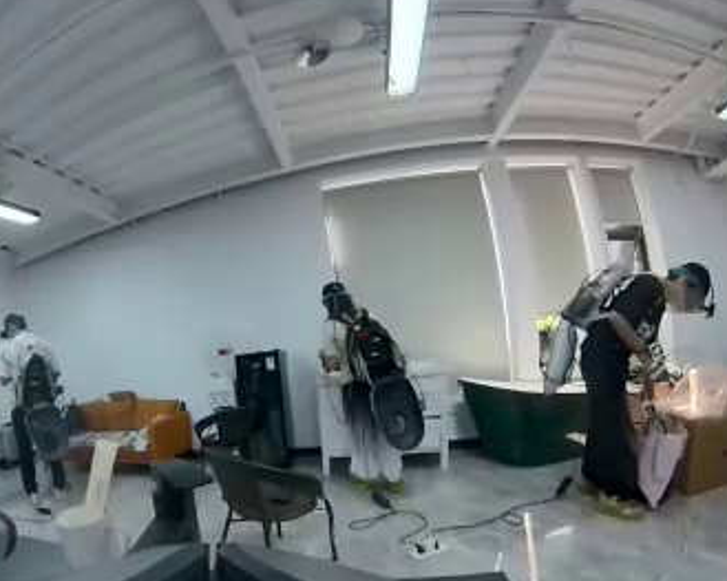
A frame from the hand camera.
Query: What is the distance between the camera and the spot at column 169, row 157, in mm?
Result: approximately 2652 millimetres
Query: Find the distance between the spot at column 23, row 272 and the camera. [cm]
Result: approximately 287 centimetres
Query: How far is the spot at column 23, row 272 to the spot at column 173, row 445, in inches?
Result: approximately 126 inches
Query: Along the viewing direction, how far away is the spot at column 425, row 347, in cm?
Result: approximately 319 centimetres
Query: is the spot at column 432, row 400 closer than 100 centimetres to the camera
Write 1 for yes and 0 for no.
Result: 0
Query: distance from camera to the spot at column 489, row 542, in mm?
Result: approximately 1490 millimetres
